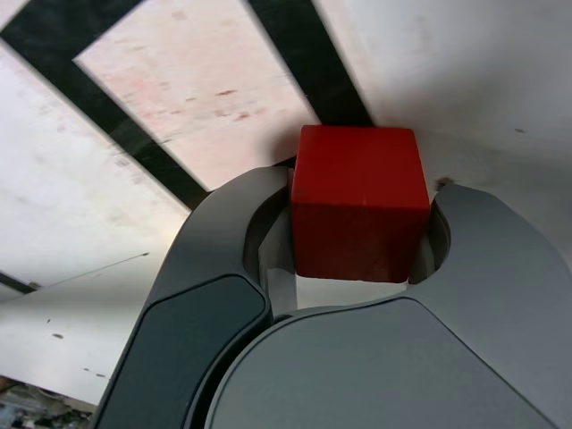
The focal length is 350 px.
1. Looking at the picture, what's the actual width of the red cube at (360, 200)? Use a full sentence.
The width of the red cube at (360, 200) is 37 mm.
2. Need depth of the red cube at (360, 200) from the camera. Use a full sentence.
Along the camera's viewing axis, the red cube at (360, 200) is 96 mm out.
